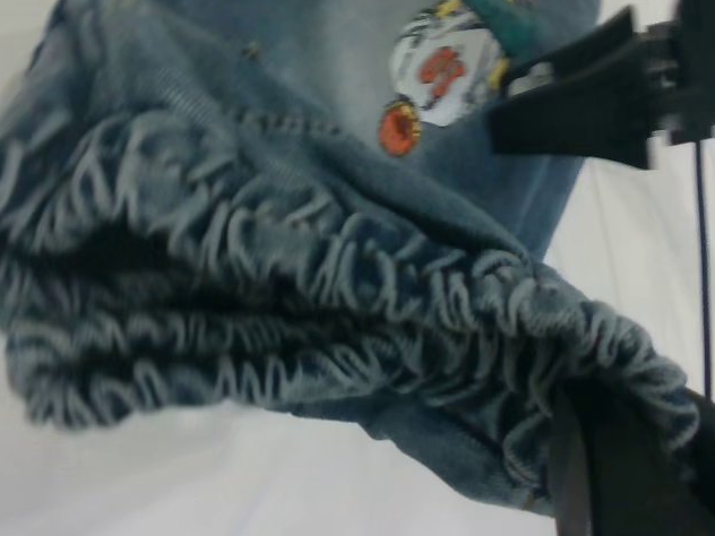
How far off is pixel (612, 490) from whoever took this picture? A rough figure will do. -> Approximately 90 millimeters
Estimate the distance between the camera and pixel (186, 481). A rough figure will do. -> Approximately 336 millimeters
Estimate depth: pixel (149, 461). A rough figure will do. -> Approximately 328 millimeters
In this picture, how far from the camera is pixel (563, 254)? A rough figure will do. -> Approximately 474 millimeters
What's the range from the camera to pixel (696, 473)? A rough figure will do. -> Approximately 96 millimeters
Pixel (147, 469) vs pixel (595, 180), which is nearer the lens? -> Pixel (147, 469)
